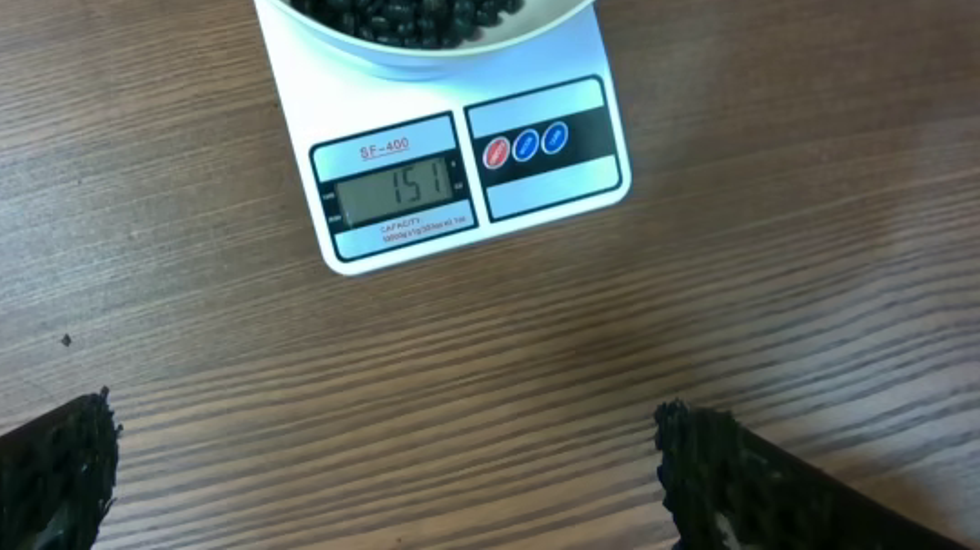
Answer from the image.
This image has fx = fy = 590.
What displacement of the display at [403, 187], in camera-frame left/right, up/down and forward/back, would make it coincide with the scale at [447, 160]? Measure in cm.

2.0 centimetres right, then 1.3 centimetres up, then 0.1 centimetres forward

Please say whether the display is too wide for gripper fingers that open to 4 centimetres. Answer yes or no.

No

